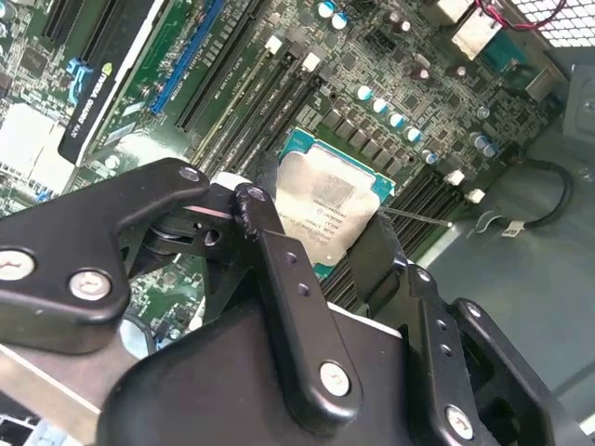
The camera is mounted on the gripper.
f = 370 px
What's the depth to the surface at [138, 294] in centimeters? 27.7
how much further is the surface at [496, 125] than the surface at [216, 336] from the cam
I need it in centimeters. 17.0
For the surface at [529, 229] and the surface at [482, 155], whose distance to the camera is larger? surface at [482, 155]
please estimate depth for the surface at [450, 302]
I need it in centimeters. 23.1
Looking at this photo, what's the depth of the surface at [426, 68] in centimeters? 21.6
